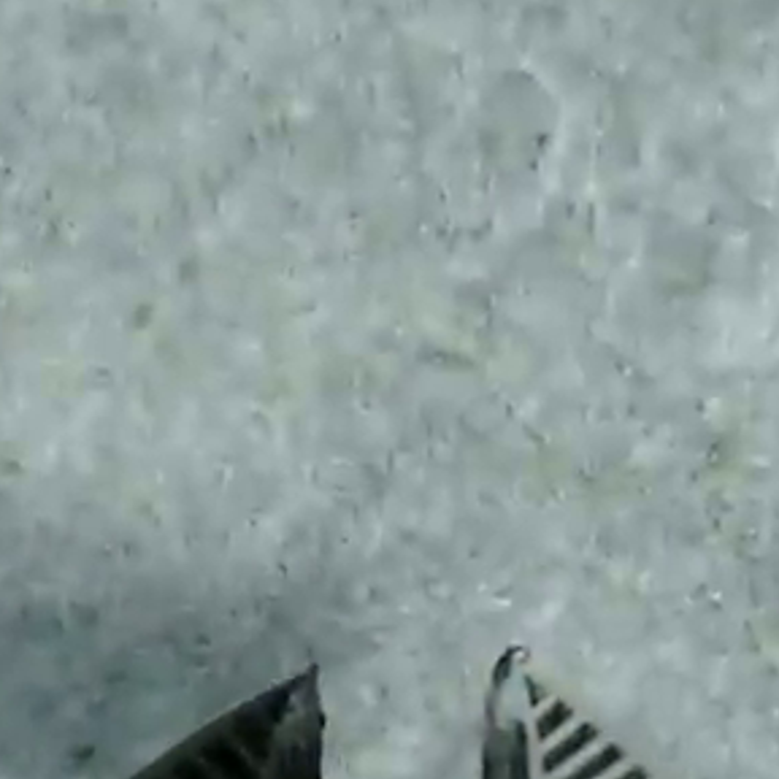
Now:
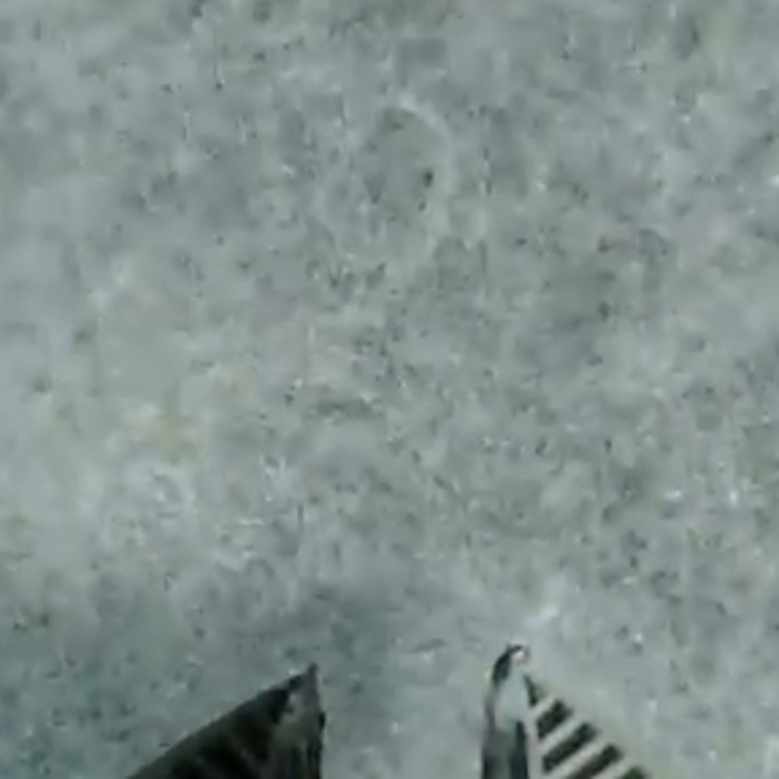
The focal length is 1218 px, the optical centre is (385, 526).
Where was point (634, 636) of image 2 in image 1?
[712, 594]
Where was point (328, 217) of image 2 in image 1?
[443, 174]
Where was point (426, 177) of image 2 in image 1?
[541, 140]
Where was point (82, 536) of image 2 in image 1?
[185, 468]
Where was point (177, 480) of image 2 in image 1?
[279, 419]
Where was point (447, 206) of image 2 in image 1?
[560, 170]
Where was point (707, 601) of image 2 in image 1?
out of view
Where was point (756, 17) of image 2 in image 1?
out of view
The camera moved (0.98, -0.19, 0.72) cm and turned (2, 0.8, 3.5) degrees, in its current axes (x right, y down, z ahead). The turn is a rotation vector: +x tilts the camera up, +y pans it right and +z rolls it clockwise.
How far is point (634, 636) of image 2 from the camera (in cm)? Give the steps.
Match in image 1: (712, 594)
Lens distortion: small
Corrected for the turn = (712, 594) rotated by (-2, -0.8, -3.5) degrees = (699, 617)
Parallax in x = 699 - 634 = 65 px
Pixels from centre = 699 - 385 = 314 px
Depth = (focal length * move right - pixels from centre * move ahead) / parallax = (1218 * 0.98 - 314 * 0.72) / 65 = (1193.64 - 226.08) / 65 = 967.56 / 65 = 14.9 cm
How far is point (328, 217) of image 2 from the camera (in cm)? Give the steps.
Match in image 1: (443, 174)
Lens distortion: small
Corrected for the turn = (443, 174) rotated by (-2, -0.8, -3.5) degrees = (405, 217)
Parallax in x = 405 - 328 = 77 px
Pixels from centre = 405 - 385 = 20 px
Depth = (focal length * move right - pixels from centre * move ahead) / parallax = (1218 * 0.98 - 20 * 0.72) / 77 = (1193.64 - 14.4) / 77 = 1179.24 / 77 = 15.3 cm
